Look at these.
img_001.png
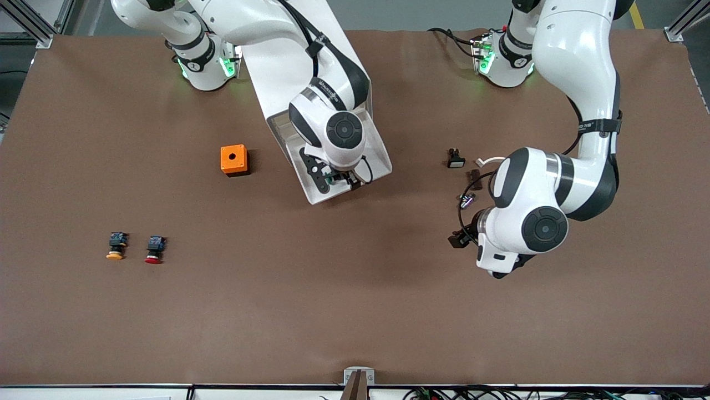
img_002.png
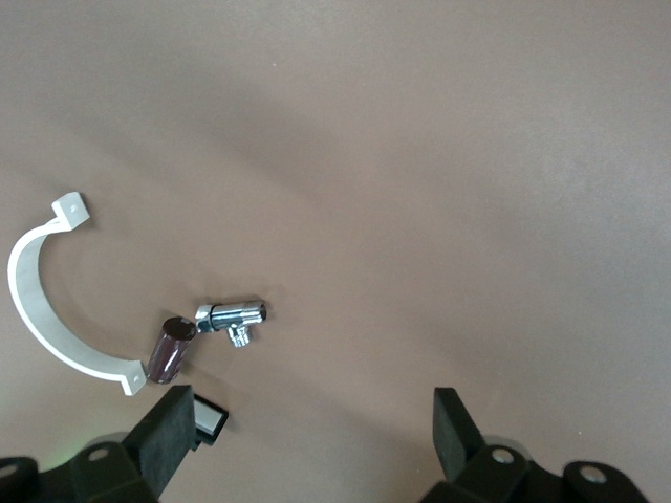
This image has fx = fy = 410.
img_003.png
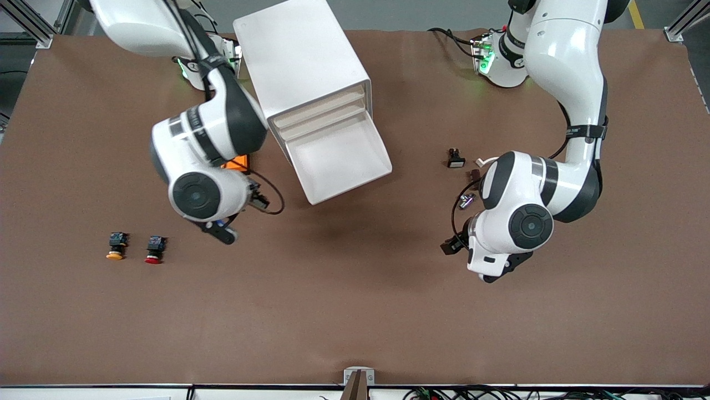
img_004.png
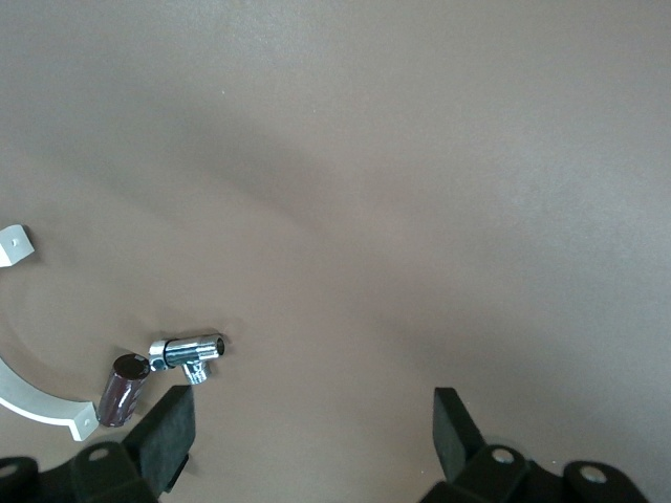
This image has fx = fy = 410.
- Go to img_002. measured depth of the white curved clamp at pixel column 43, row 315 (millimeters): 392
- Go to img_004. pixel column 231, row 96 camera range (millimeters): 272
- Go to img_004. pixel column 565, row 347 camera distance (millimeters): 308
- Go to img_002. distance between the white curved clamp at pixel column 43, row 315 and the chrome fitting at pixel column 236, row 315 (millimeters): 206
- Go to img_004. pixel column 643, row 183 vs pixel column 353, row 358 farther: pixel column 353, row 358
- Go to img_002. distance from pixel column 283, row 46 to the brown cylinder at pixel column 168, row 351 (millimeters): 268
